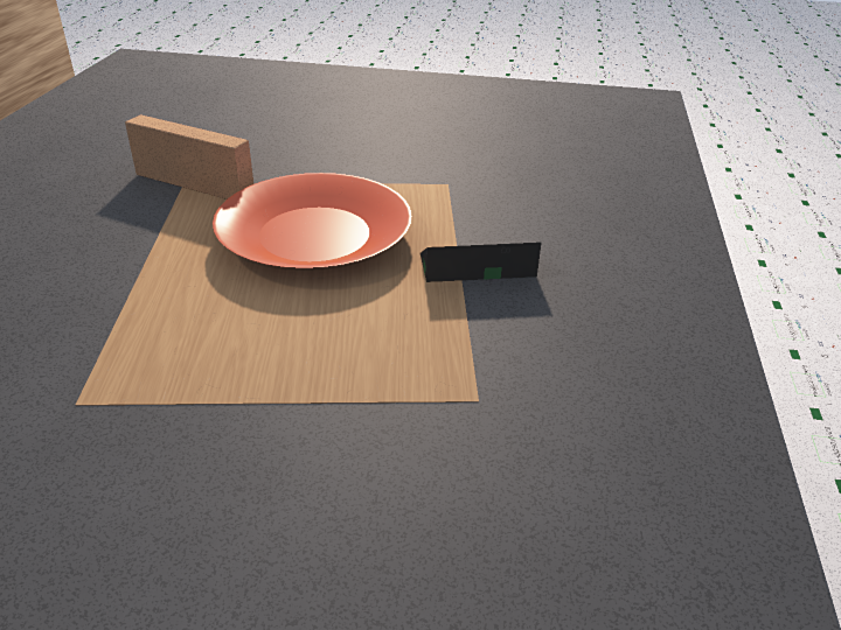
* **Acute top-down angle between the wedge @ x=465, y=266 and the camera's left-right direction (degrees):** 7°
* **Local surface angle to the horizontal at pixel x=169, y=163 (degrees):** 90°
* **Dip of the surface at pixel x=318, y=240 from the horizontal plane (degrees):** 0°
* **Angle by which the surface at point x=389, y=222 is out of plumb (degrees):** 62°
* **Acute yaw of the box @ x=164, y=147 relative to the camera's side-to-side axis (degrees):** 26°
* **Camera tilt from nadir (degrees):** 54°
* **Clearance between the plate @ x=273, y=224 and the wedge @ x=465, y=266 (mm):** 20mm
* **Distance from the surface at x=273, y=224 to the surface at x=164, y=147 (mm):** 143mm
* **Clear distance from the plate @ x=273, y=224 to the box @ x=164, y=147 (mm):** 12mm
